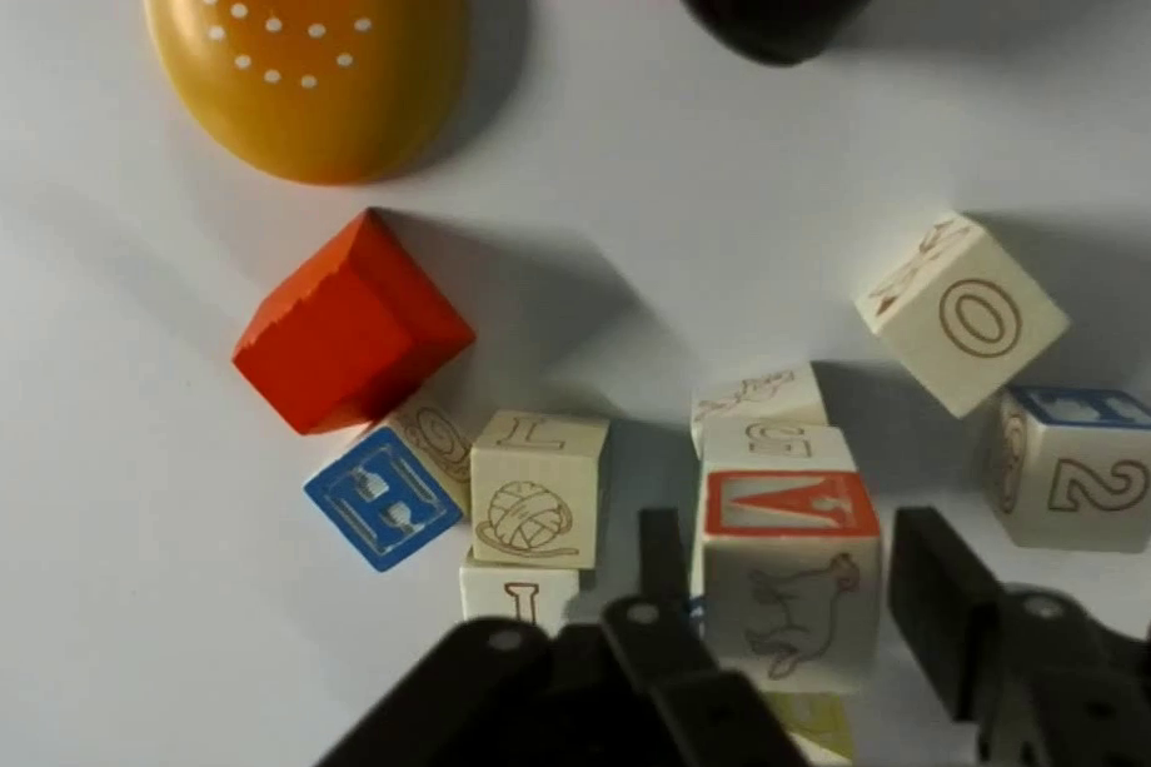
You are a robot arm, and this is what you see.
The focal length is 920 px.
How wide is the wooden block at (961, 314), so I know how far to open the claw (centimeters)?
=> 3.0
